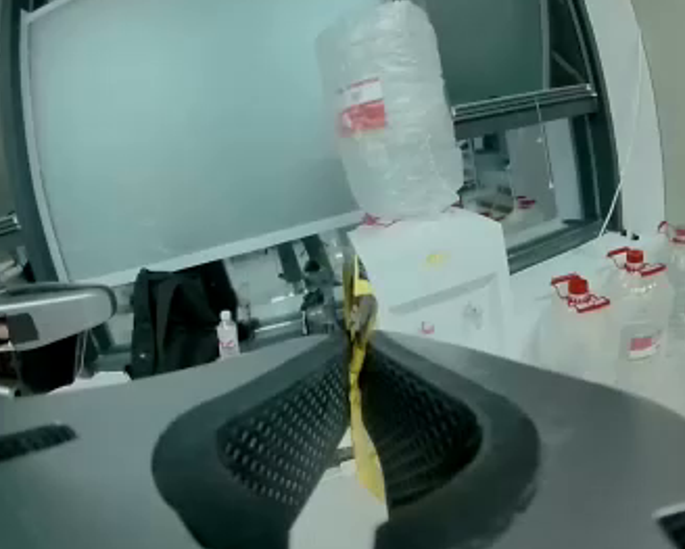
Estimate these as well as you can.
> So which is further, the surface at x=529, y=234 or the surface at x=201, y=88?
The surface at x=529, y=234.
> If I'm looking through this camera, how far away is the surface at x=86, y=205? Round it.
113 centimeters.
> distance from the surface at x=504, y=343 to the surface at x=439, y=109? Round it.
57 centimeters.
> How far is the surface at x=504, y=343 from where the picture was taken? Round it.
74 centimeters.
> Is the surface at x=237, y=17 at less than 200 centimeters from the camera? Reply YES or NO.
YES.
